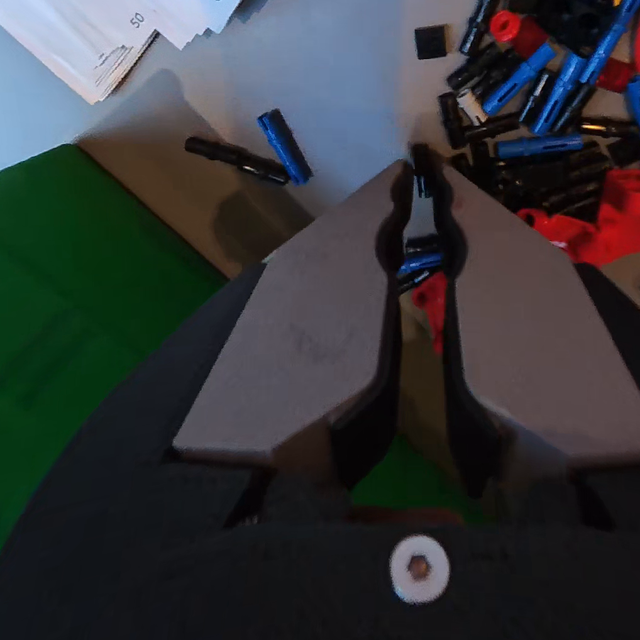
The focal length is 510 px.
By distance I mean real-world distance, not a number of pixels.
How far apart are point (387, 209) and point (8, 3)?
12.6 cm

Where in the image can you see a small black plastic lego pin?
[421,168]

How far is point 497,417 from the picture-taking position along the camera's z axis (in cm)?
6.9

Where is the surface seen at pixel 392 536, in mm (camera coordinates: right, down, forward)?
(8, 22, 58)

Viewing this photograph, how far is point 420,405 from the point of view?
0.226 meters

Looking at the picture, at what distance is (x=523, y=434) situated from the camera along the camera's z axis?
2.61 inches

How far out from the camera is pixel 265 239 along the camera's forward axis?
18.6cm

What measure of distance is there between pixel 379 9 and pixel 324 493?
0.381 ft

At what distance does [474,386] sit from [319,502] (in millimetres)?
25

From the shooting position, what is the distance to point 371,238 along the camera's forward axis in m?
0.101

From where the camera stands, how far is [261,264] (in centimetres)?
10.0

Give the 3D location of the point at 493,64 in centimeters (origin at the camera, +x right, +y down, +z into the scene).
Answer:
(4.6, -6.8, 11.9)

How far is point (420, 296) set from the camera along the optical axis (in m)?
0.177

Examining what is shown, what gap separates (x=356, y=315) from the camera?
3.41 inches
